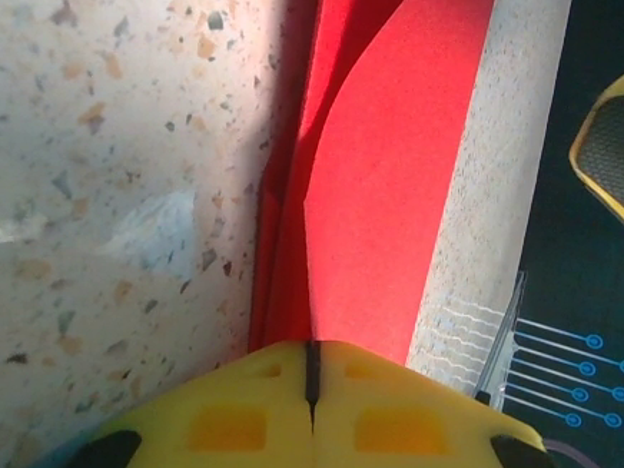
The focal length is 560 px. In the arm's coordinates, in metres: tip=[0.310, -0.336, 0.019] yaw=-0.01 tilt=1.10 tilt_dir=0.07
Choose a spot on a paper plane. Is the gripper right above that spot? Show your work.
Paper plane: pixel (400, 113)
Where the gripper would land: (262, 353)
Error right in the picture ~ 0.044 m
Error up in the picture ~ 0.032 m
Picture right, in the arm's axes = (cos(yaw), sin(yaw)) = (cos(-0.01), sin(-0.01)) = (1.000, -0.010)
Picture up, in the arm's axes = (-sin(yaw), cos(yaw)) = (0.010, 1.000)
Move = error right * picture right + error up * picture up = 0.044 * (1.000, -0.010) + 0.032 * (0.010, 1.000) = (0.044, 0.032) m
Target = tip + move = (0.310, -0.336) + (0.044, 0.032) = (0.354, -0.304) m
Distance to move = sqrt(0.044**2 + 0.032**2) = 0.054 m
Lined up (within 0.02 m)? 0.054 >= 0.02, so no
